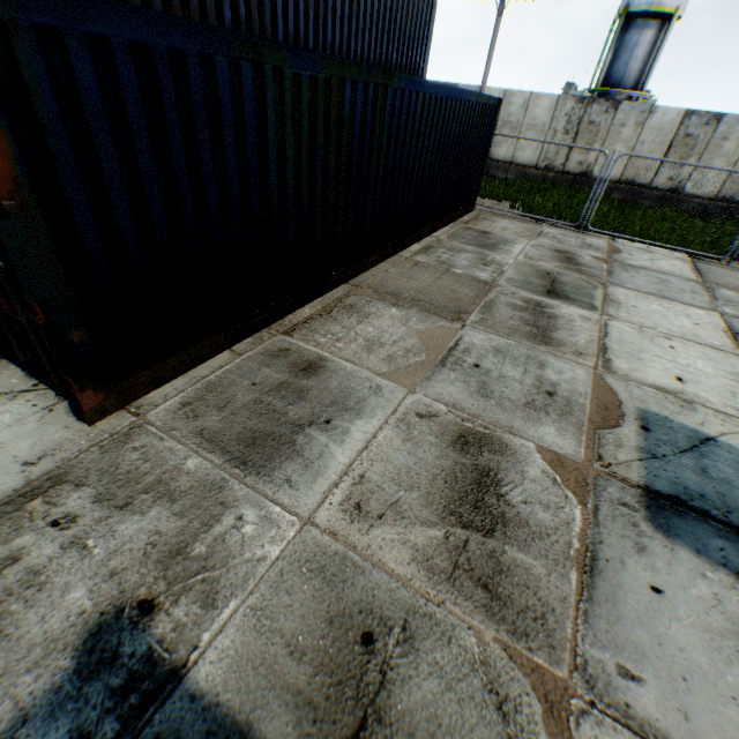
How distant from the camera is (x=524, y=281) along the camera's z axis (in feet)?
24.8

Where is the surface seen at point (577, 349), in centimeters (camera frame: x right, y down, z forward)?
(311, -30, 551)

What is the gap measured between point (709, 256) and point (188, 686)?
553 inches

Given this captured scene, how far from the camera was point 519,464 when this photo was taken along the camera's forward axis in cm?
357

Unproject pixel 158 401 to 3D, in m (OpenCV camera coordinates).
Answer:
(-2.13, 0.32, 3.73)

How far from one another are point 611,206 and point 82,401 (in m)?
19.6

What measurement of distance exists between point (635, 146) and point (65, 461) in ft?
71.7

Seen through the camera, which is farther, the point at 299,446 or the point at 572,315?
the point at 572,315

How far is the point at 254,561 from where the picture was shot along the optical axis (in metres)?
2.59

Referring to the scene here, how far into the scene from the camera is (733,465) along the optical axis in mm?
3873

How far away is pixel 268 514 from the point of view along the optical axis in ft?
9.45

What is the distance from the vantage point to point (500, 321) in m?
5.97

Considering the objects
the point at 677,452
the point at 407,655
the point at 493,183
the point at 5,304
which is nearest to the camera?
the point at 407,655

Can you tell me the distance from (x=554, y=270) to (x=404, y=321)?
472 cm

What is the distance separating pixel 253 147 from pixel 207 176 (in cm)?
67

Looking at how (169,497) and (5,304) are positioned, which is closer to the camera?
(169,497)

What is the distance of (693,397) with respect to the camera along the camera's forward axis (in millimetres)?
4809

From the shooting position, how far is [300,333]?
505 cm

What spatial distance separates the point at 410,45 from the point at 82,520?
12786 millimetres

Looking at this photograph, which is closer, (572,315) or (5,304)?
(5,304)

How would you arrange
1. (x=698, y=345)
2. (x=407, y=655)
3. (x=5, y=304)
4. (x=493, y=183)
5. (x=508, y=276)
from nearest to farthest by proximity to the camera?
(x=407, y=655) < (x=5, y=304) < (x=698, y=345) < (x=508, y=276) < (x=493, y=183)

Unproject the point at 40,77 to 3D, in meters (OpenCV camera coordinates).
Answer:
(-2.04, -1.81, 2.29)

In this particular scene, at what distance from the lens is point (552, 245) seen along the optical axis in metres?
9.93
